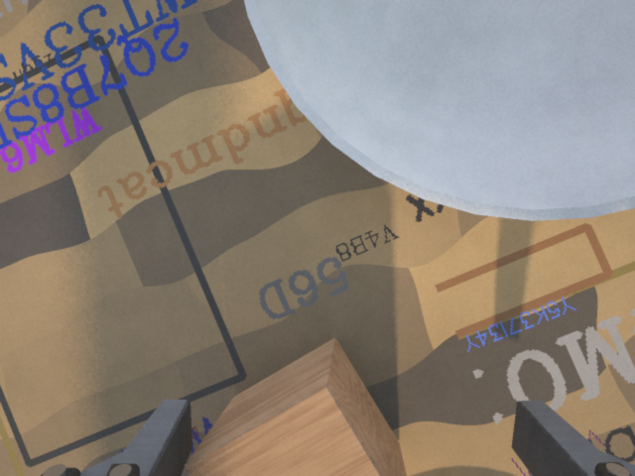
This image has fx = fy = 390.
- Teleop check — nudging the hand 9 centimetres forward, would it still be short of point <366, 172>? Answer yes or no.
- No
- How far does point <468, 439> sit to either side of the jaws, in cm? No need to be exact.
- 5 centimetres right
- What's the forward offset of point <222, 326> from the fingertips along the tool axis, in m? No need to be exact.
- 0.03 metres
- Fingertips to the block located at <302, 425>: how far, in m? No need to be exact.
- 0.03 metres
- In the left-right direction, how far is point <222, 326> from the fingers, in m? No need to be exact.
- 0.05 metres left
